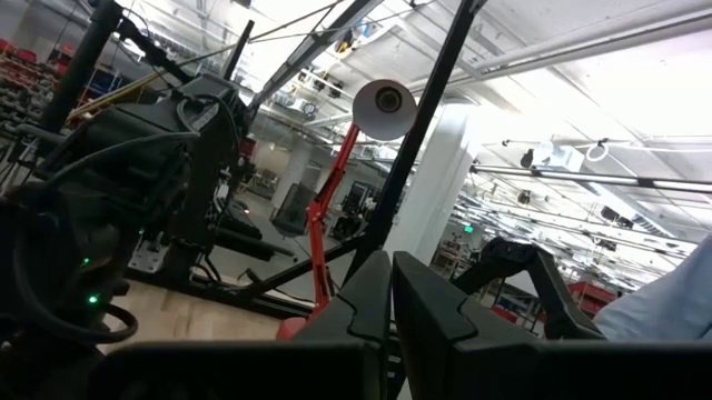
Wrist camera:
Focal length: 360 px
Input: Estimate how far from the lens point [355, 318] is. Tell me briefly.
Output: The camera is 0.07 m from point [355, 318].
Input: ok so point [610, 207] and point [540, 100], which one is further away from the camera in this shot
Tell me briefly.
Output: Probably point [610, 207].
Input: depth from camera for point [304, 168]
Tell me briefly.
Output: Roughly 5.47 m from the viewpoint.
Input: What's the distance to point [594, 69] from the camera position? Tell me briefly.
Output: It's 3.16 m away.
